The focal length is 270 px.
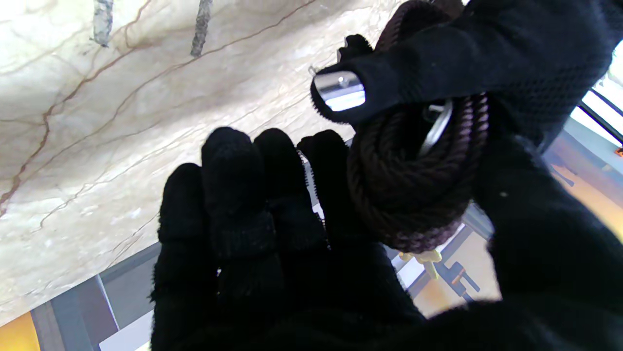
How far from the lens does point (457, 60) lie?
8.9 cm

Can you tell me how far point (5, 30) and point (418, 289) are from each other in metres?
0.508

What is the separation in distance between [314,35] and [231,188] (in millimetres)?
220

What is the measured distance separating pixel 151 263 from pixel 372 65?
420 mm

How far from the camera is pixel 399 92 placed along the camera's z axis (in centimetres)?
8.9

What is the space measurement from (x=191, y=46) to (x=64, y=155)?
11.8cm

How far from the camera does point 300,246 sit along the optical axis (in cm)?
9.6

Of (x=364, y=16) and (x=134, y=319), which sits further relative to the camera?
(x=134, y=319)

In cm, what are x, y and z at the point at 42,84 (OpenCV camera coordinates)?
(-14.7, -4.9, 14.2)

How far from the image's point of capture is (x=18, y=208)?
0.642ft

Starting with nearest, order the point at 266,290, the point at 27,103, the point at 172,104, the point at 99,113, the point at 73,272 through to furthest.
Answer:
the point at 266,290, the point at 27,103, the point at 99,113, the point at 172,104, the point at 73,272

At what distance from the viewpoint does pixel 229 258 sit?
8.0 centimetres

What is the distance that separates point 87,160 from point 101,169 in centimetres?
1.7

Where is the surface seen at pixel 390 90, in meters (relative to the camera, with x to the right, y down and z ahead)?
(0.026, -0.028, 0.087)

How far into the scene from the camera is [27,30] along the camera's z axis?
0.121 metres

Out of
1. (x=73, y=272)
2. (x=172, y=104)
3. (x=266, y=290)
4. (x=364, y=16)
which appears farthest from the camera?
(x=73, y=272)

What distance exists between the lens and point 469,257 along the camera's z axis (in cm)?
48.7

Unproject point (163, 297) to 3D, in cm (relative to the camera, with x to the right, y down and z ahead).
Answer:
(-4.7, 3.9, 8.5)

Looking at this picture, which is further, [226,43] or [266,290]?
[226,43]

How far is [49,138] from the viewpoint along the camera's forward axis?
0.169 meters

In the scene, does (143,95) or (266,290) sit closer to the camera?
(266,290)

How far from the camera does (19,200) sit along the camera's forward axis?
0.190 metres

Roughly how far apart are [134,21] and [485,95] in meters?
0.179
